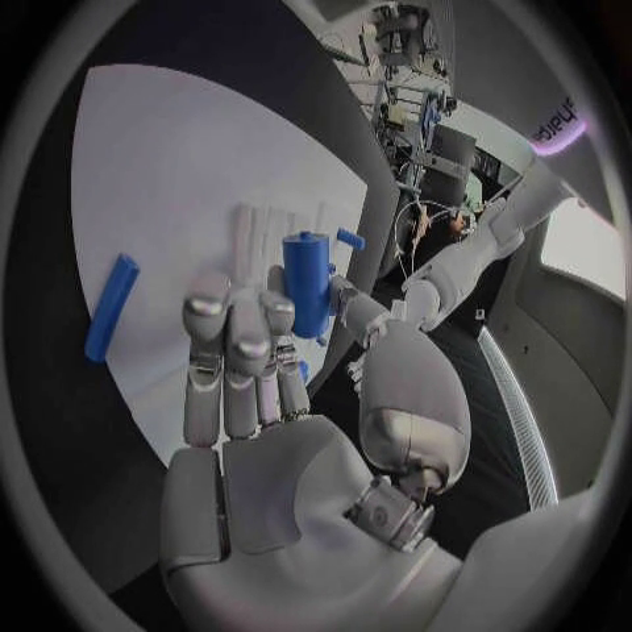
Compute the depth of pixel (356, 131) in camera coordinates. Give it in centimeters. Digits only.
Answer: 20.5
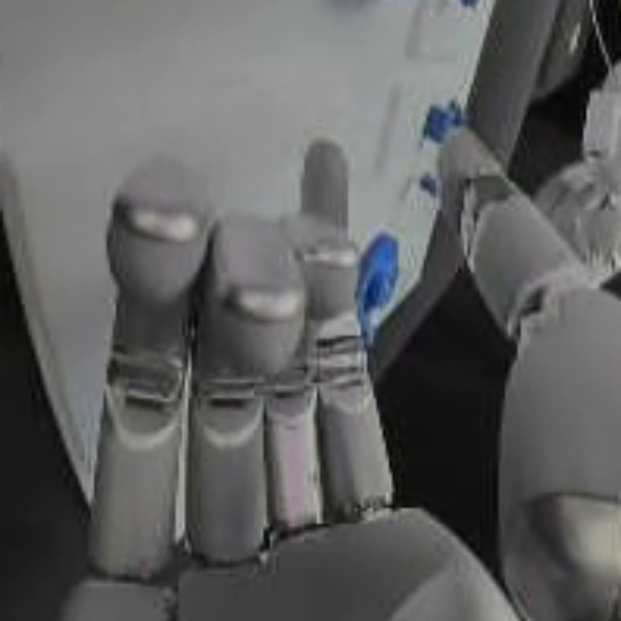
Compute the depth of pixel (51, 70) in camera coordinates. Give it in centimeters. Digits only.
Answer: 9.7
